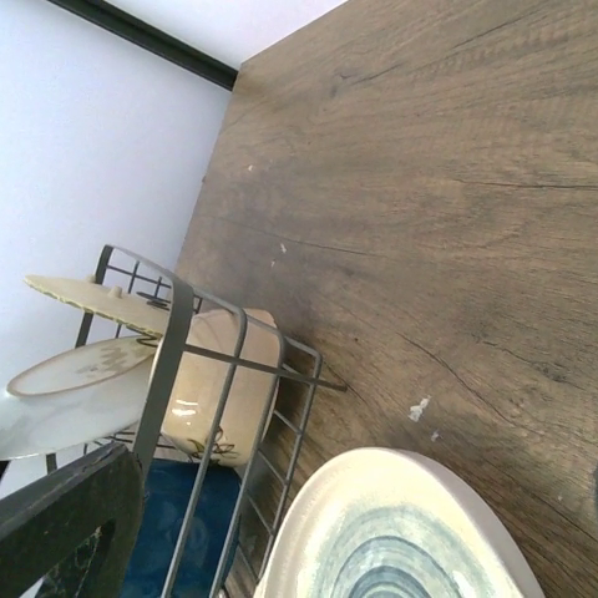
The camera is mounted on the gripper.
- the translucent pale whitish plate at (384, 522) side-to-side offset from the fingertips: Right by 0.8 centimetres
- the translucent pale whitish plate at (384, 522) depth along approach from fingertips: 9.0 centimetres
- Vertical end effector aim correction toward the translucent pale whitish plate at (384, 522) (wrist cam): Down
